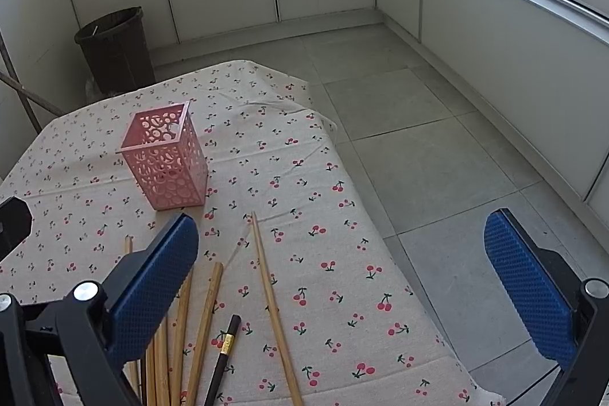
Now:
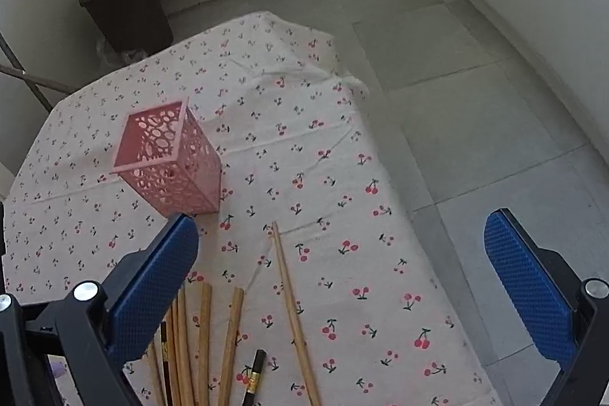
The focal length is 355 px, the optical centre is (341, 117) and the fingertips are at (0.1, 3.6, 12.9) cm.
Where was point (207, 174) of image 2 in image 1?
[198, 172]
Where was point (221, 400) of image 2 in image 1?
[195, 364]
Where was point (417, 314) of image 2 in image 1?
[378, 282]
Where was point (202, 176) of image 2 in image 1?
[194, 172]
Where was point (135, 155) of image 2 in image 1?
[139, 143]
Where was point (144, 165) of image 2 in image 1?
[149, 147]
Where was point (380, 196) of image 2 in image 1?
[345, 193]
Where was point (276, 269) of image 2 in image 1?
[254, 249]
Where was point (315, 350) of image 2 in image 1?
[287, 315]
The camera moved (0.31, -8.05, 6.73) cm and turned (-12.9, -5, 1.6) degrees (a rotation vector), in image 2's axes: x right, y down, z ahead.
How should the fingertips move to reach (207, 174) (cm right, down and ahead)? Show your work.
Match in image 1: (198, 172)
Lens distortion: small
With the camera's turn undone = (198, 172) rotated by (12.9, 5, -1.6) degrees = (235, 95)
Parallax in y = 95 - 174 = -79 px
Pixels from centre = 95 - 117 = -22 px
Depth = (focal length * move down - pixels from centre * move ahead) / parallax = (355 * (-8.05) - (-22) * 6.73) / (-79) = (-2857.75 - (-148.06)) / (-79) = -2709.69 / (-79) = 34.3 cm
Right of the camera: about -13.8 cm
Down from the camera: about 5.8 cm
From the fingertips = (right, down, depth) - fingertips = (-13.8, 5.8, 34.3) - (0.1, 3.6, 12.9) = (-13.9, 2.2, 21.4) cm
Would closing now pinch that exact spot? no
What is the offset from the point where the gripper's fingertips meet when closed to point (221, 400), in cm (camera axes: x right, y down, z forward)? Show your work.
Match in image 1: (195, 364)
Lens distortion: too large to triangulate
Depth: about 21.0 cm
Right of the camera: about -9.9 cm
Down from the camera: about 23.3 cm
From the fingertips = (right, down, depth) - fingertips = (-9.9, 23.3, 21.0) - (0.1, 3.6, 12.9) = (-10.0, 19.7, 8.1) cm
Would closing now pinch that exact spot? no
